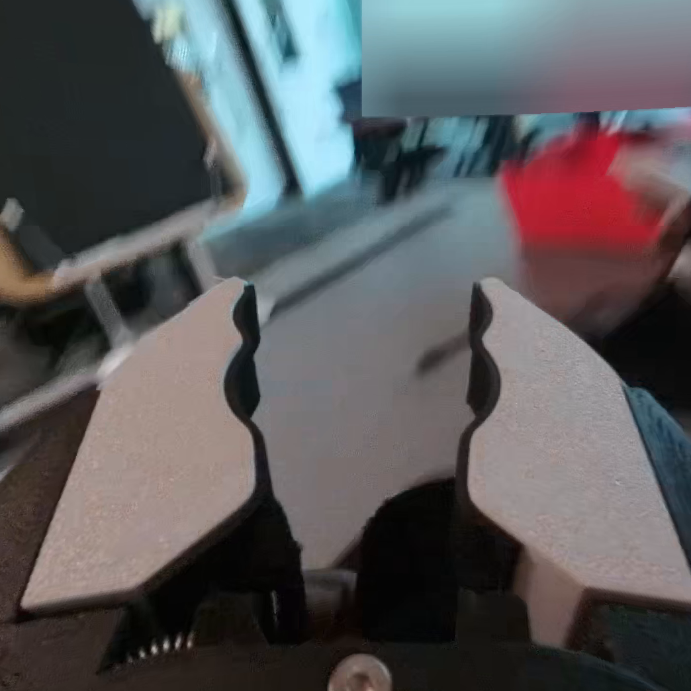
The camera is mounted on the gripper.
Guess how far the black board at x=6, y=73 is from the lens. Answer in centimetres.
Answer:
About 61.0 cm.
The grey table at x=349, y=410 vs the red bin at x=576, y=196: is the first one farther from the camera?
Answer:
no
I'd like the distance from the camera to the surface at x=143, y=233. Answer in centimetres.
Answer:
That's 67.2 cm.
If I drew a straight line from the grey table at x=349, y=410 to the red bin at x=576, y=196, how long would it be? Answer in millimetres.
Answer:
The distance is about 369 mm.
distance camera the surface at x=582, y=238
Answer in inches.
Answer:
It's 25.0 in away.
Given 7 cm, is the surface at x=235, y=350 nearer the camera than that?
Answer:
no
